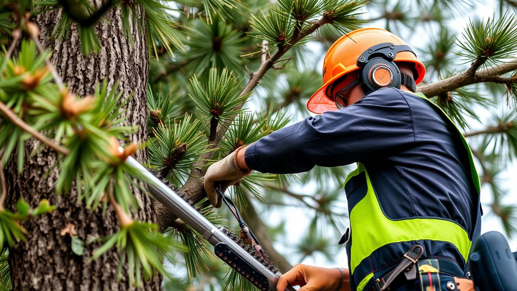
Seen from the camera, the safety glasses lies at a depth of 2.03 m.
Straight-line distance, the ear protection cup at column 380, row 66 to the orange hard helmet at column 349, row 62: 0.12 m.
The depth of the beige glove at column 223, row 176 is 1.82 m.
The camera sees the ear protection cup at column 380, row 66 at a depth of 1.89 m.
The camera is separated from the spot at column 402, row 118 by 1.76 m.
